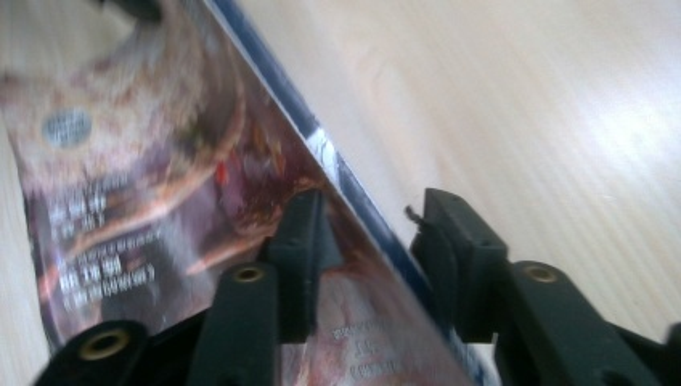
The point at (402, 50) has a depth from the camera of 22.5 centimeters.
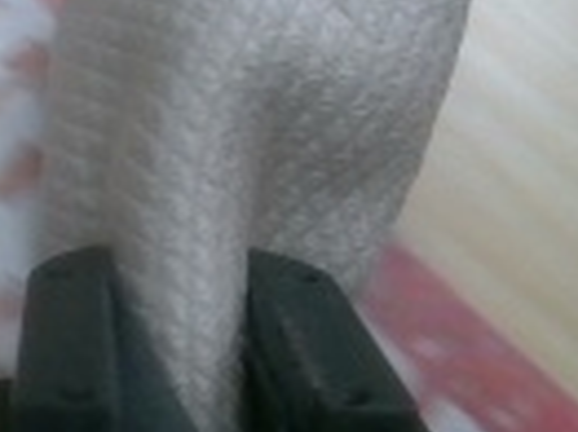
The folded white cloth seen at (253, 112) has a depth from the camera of 8.9 centimeters.
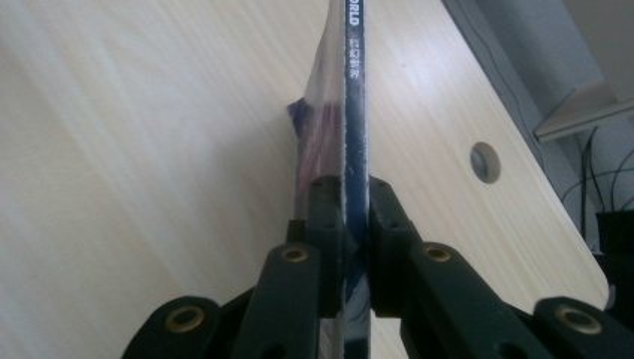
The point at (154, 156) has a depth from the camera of 22.5 centimeters.
